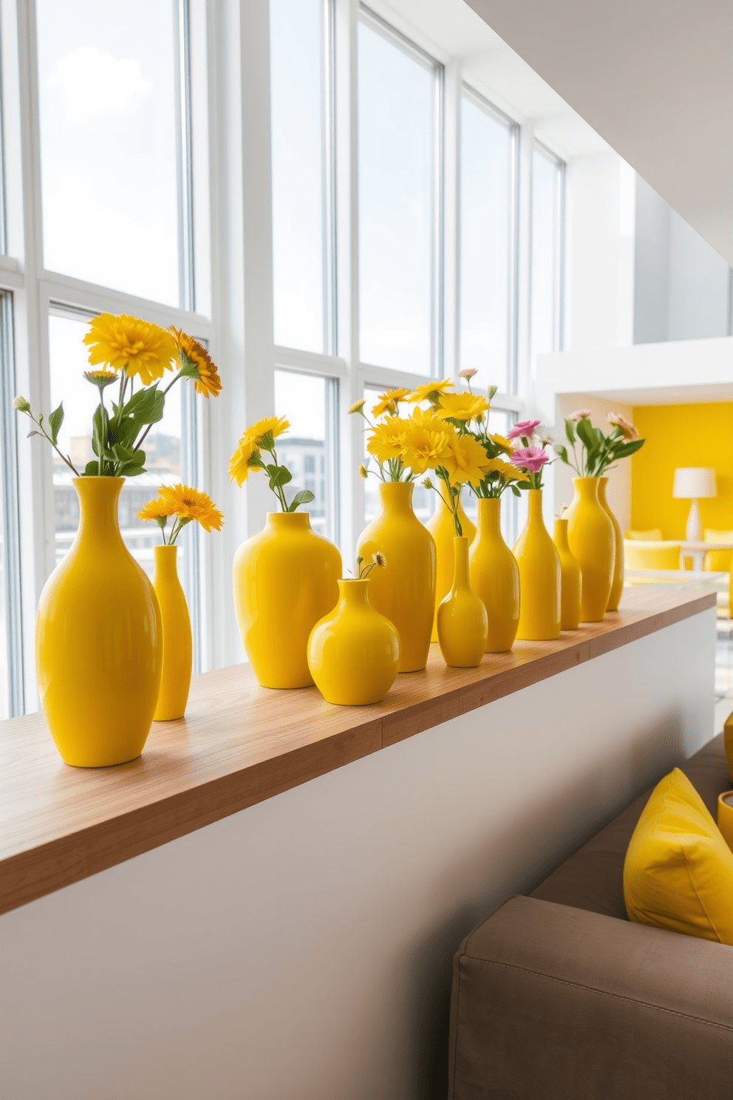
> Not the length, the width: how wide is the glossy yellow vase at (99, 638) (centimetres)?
I'd put it at 13.8 centimetres.
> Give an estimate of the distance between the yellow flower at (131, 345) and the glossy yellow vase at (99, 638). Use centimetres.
roughly 32.1 centimetres
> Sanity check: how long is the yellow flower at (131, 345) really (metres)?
0.096 metres end to end.
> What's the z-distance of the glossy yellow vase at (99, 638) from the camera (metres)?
Around 1.410 metres.
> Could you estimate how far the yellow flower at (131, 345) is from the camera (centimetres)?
About 141.0 centimetres from the camera.
